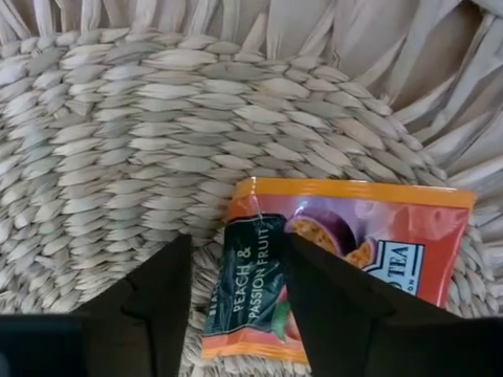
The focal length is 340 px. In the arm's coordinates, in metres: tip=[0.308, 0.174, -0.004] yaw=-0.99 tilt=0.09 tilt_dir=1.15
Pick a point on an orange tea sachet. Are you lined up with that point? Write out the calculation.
Orange tea sachet: at (407, 225)
Going straight down, the gripper lands at: (241, 250)
Offset right in the picture ≈ 0.049 m
Offset up in the picture ≈ 0.011 m
Picture right, in the arm's axes = (cos(yaw), sin(yaw)) = (cos(-0.99), sin(-0.99)) = (0.549, -0.836)
Picture up, in the arm's axes = (-sin(yaw), cos(yaw)) = (0.836, 0.549)
Move = offset right * picture right + offset up * picture up = 0.049 * (0.549, -0.836) + 0.011 * (0.836, 0.549) = (0.036, -0.035) m
Target = tip + move = (0.308, 0.174) + (0.036, -0.035) = (0.344, 0.139) m
Length of the move = sqrt(0.036^2 + (-0.035)^2) = 0.050 m
Lined up (within 0.02 m)? 0.050 >= 0.02, so no
